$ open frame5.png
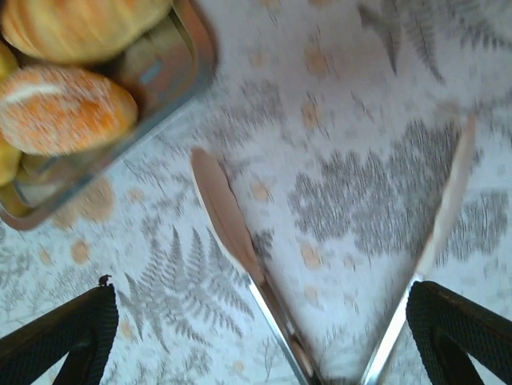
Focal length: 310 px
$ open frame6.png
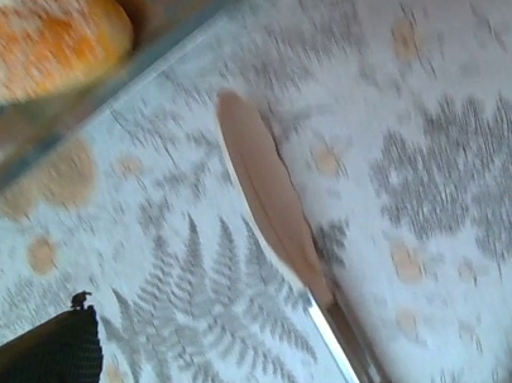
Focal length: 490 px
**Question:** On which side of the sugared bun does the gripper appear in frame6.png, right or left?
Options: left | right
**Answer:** right

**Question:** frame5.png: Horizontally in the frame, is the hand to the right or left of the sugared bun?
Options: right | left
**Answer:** right

